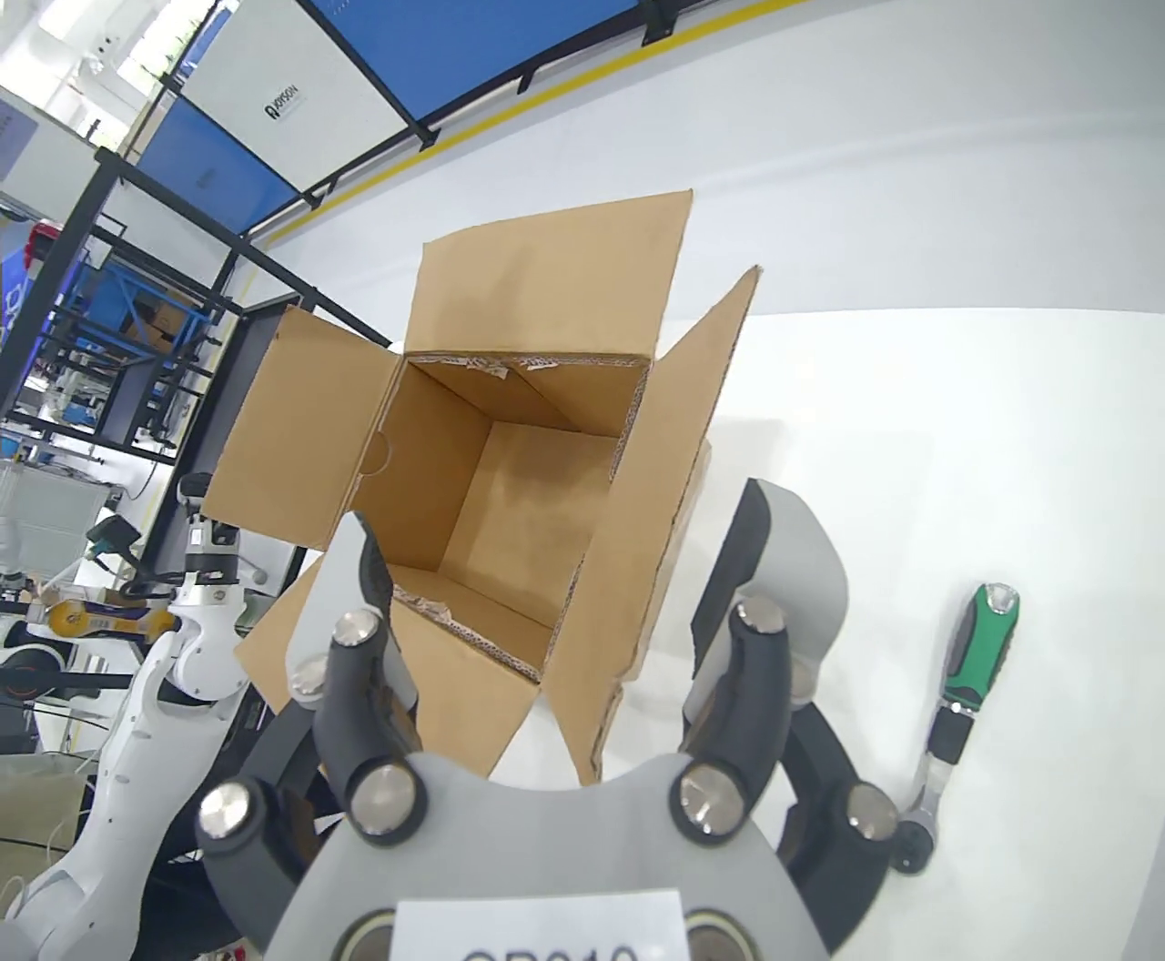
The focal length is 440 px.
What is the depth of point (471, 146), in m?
2.245
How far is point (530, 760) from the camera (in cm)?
45.2
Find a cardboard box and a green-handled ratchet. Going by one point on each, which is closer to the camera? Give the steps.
Cardboard box: at (515, 461), depth ≈ 56.7 cm
Green-handled ratchet: at (985, 632), depth ≈ 26.9 cm
Compare the depths: 26.9 < 56.7
Answer: green-handled ratchet
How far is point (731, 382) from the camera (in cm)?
43.3
